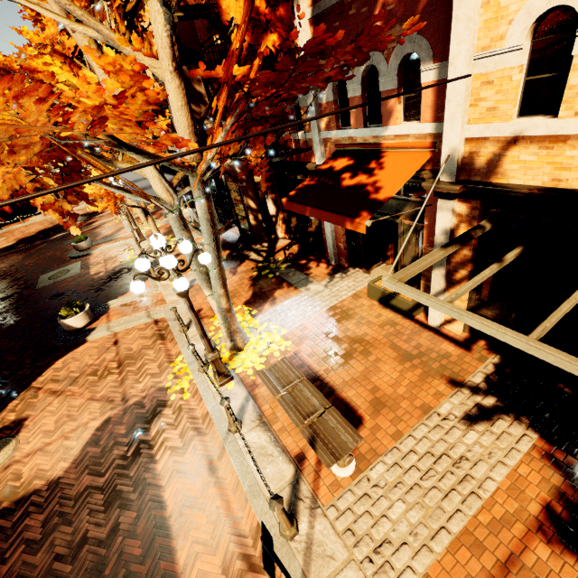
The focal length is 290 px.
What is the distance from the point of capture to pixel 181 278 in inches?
186

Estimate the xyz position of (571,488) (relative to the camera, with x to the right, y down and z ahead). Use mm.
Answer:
(3881, 2739, 3975)

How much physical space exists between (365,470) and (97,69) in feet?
25.9

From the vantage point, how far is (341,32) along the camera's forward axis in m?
2.14

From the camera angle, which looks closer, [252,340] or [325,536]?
[325,536]

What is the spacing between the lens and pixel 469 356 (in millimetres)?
6047

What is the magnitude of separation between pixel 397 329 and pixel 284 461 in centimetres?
400

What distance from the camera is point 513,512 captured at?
389cm

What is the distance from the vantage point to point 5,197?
3406mm

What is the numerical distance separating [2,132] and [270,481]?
540 centimetres

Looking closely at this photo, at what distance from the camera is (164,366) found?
25.7ft

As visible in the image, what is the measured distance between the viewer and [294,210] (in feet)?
23.9

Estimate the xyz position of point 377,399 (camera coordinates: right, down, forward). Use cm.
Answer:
(174, 216, 564)

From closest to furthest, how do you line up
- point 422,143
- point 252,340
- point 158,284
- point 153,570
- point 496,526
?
point 496,526 < point 153,570 < point 422,143 < point 252,340 < point 158,284

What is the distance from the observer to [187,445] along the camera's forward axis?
5766mm

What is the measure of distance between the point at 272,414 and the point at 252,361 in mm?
1570

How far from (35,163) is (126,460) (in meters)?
5.54

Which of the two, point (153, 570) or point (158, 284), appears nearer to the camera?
point (153, 570)

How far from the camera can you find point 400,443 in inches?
191

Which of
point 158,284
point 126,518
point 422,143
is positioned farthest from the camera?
point 158,284

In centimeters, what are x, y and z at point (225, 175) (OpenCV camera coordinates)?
(-283, -504, 1286)

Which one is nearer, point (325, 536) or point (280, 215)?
point (325, 536)

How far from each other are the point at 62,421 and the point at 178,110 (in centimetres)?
744
